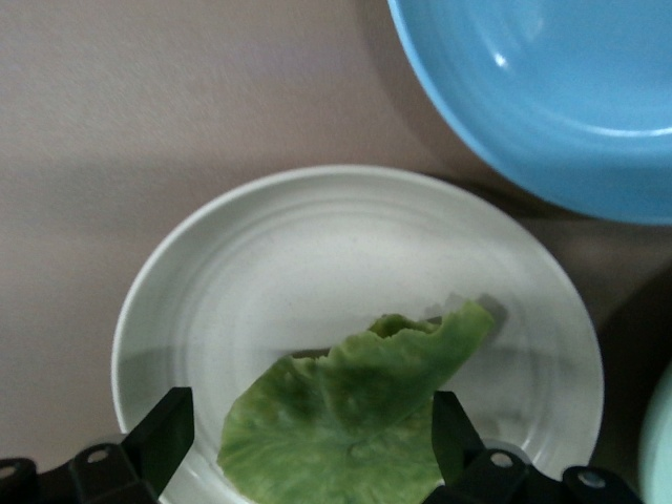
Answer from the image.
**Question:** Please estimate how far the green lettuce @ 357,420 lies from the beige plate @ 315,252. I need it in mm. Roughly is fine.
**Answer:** 70 mm.

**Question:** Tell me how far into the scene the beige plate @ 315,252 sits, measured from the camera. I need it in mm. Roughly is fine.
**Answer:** 168 mm.

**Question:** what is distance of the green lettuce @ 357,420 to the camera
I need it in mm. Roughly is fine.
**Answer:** 165 mm.

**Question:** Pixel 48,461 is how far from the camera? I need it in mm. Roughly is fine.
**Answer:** 216 mm.

